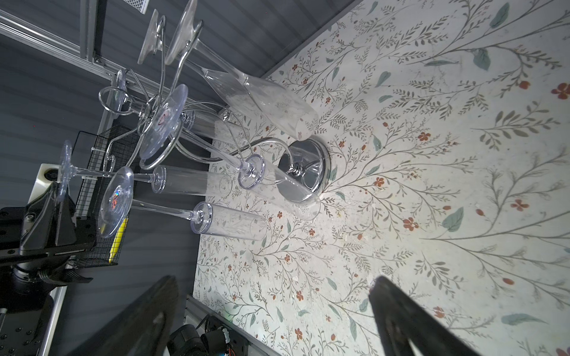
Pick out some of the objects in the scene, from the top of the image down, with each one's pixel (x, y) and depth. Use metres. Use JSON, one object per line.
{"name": "clear plastic champagne flute", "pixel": [289, 112], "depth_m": 0.291}
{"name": "clear plastic champagne flute", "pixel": [166, 120], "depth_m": 0.166}
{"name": "yellow object", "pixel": [114, 249], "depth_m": 0.559}

